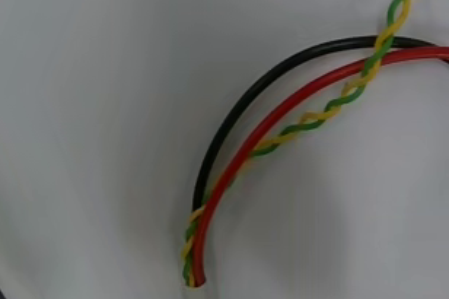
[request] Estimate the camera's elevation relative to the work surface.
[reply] approximately 9.5 centimeters
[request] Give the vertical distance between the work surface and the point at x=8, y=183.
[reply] approximately 0.0 centimeters
